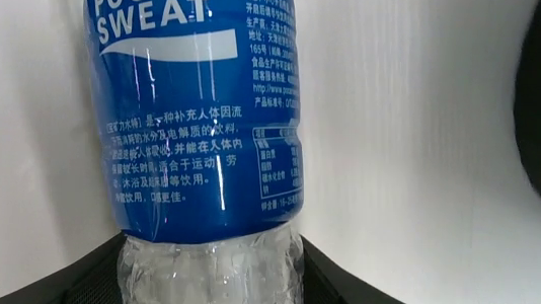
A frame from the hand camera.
Report fingertip-to-blue-labelled bottle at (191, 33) range. Report lengths in cm. Return JSON. -> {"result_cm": 8.0}
